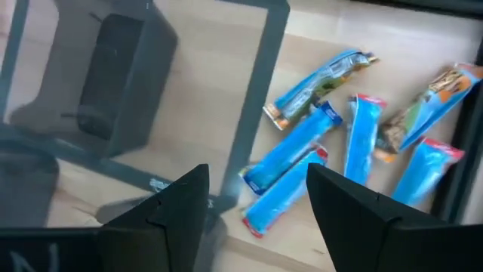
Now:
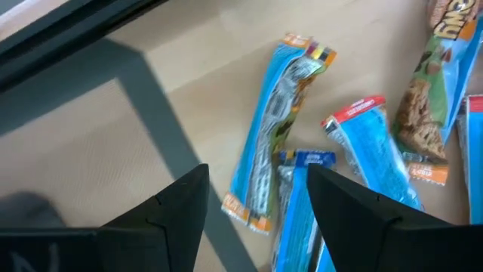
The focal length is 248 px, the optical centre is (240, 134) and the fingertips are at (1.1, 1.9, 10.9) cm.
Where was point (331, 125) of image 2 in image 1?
[354, 97]
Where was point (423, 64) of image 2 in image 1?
[416, 97]
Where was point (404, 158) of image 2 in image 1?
[376, 141]
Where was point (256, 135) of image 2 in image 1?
[316, 75]
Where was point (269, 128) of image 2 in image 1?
[324, 76]
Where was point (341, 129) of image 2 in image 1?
[357, 103]
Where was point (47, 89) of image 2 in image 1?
out of view
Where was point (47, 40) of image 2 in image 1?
out of view
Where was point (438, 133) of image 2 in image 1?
[401, 136]
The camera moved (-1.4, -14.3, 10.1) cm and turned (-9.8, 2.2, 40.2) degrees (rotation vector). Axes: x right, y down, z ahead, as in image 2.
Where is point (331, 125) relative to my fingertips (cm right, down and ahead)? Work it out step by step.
In image 1: (354, 97)
Lens distortion: small
With the camera's turn undone = (354, 97) rotated by (9.8, -2.2, -40.2) degrees = (283, -10)
Shift in y = -10 - 125 = -135 px
Pixels from centre = -10 - 134 = -144 px
Depth = (focal length * move down - pixels from centre * move ahead) / shift = (248 * (-14.3) - (-144) * 10.1) / (-135) = (-3546.4 - (-1454.4)) / (-135) = -2092 / (-135) = 15.5 cm
Right of the camera = (x - centre x) * depth / focal length = (331 - 240) * 15.5 / 248 = 5.7 cm
Down from the camera = (y - centre y) * depth / focal length = (125 - 134) * 15.5 / 248 = -0.6 cm
From the fingertips = (right, down, depth) - fingertips = (5.7, -0.6, 15.5) - (1.1, 1.9, 10.9) = (4.6, -2.5, 4.6) cm
Would closing now pinch that exact spot? no
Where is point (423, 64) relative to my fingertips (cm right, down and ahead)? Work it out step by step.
In image 1: (416, 97)
Lens distortion: small
With the camera's turn undone = (416, 97) rotated by (9.8, -2.2, -40.2) degrees = (333, -53)
Shift in y = -53 - 64 = -117 px
Pixels from centre = -53 - 134 = -187 px
Depth = (focal length * move down - pixels from centre * move ahead) / shift = (248 * (-14.3) - (-187) * 10.1) / (-117) = (-3546.4 - (-1888.7)) / (-117) = -1657.7 / (-117) = 14.2 cm
Right of the camera: about 10.6 cm
Down from the camera: about -4.1 cm
From the fingertips = (right, down, depth) - fingertips = (10.6, -4.1, 14.2) - (1.1, 1.9, 10.9) = (9.5, -6.0, 3.3) cm
Would closing now pinch that exact spot? no
